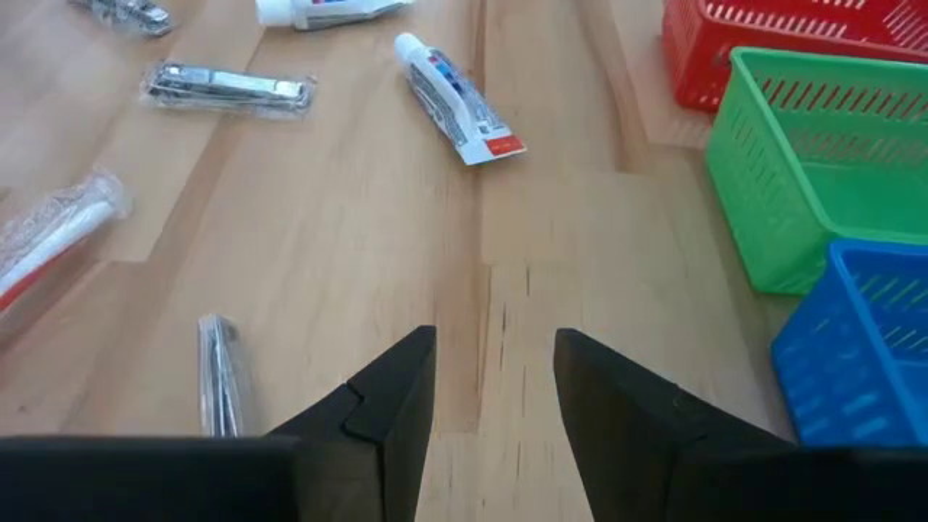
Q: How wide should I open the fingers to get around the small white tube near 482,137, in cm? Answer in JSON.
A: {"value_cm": 2.6}
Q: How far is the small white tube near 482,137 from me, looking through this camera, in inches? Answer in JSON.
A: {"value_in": 9.2}
